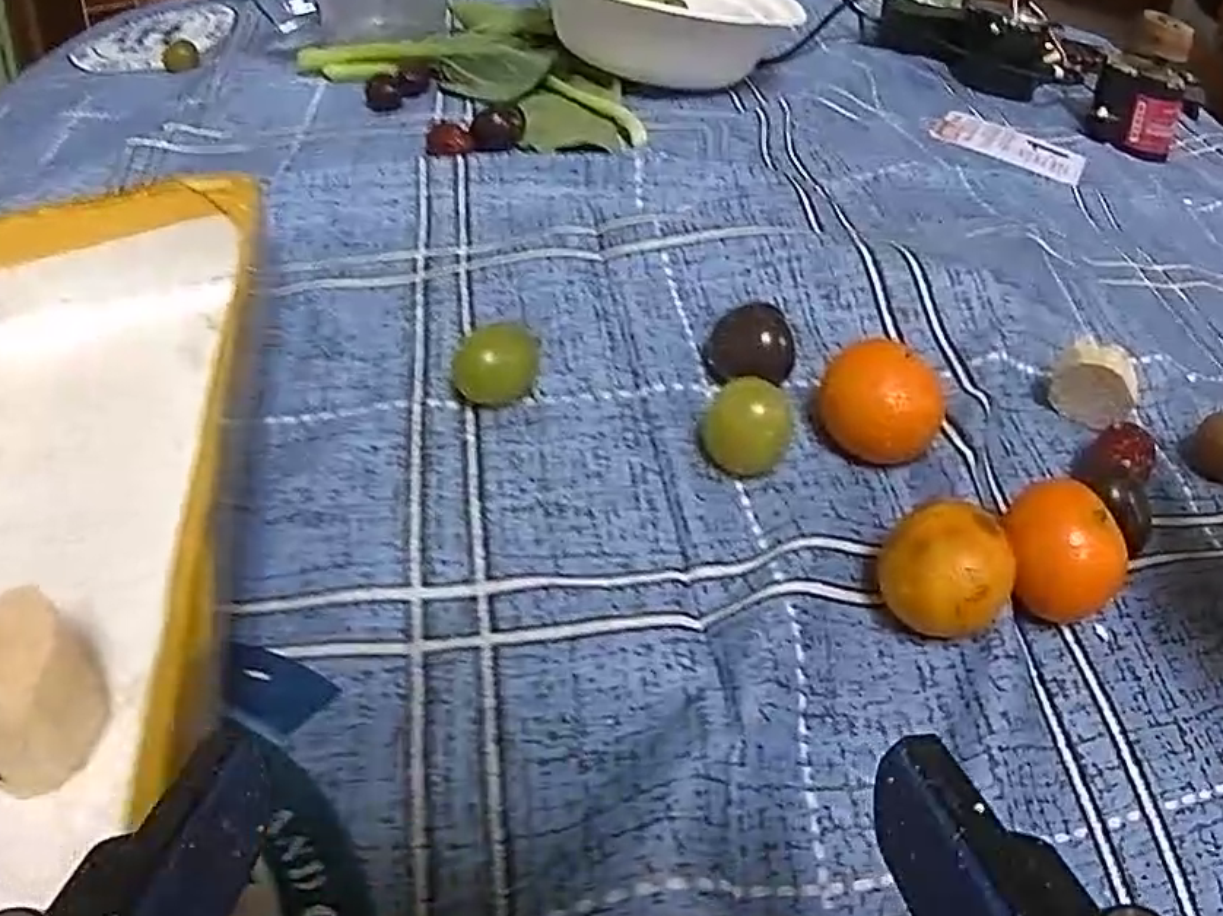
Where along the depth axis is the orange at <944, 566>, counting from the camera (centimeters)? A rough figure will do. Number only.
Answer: 19
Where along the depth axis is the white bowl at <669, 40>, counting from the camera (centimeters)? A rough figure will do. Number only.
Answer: 39
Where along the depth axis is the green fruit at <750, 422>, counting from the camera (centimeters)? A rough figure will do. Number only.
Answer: 23
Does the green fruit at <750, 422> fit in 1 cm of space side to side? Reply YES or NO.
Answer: NO
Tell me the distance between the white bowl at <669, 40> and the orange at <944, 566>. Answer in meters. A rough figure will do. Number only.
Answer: 0.32
